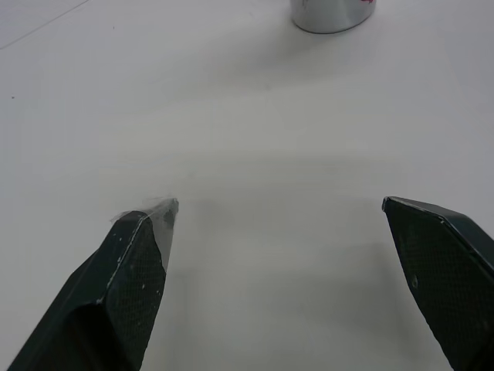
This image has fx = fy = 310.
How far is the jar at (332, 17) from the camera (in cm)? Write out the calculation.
Actual size ≈ 4.4 cm
Edges: (291, 17), (368, 17)
Apparent size = 368 − 291 = 77 px
Distance from the camera = focal length × actual size / apparent size = 310 × 4.4 / 77 = 17.7 cm
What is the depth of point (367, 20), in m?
0.17
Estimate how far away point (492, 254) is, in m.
0.06
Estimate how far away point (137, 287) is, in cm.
6.8
